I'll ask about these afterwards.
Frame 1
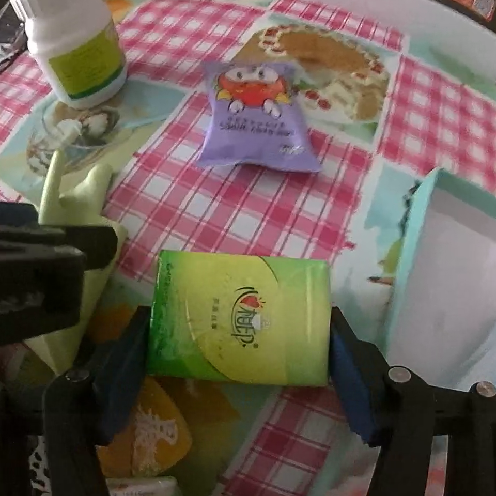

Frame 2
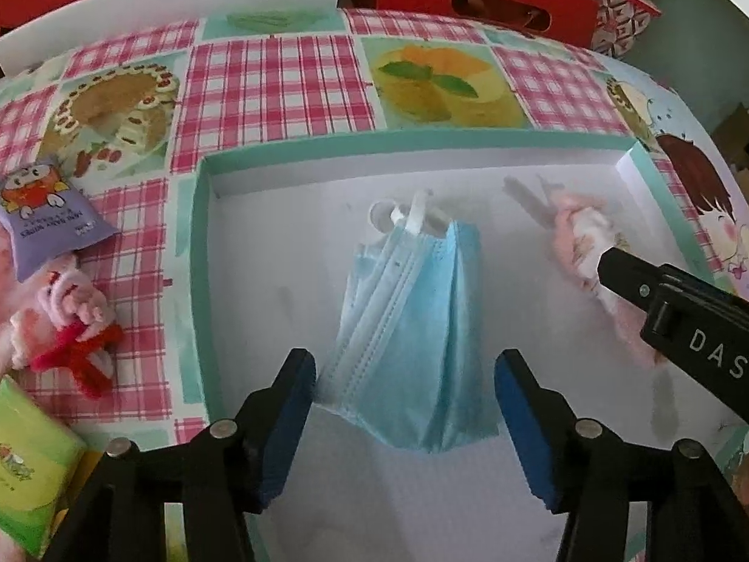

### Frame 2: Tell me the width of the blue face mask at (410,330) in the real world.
My estimate is 5.3 cm.

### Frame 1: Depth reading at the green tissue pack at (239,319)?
Somewhere near 10.1 cm.

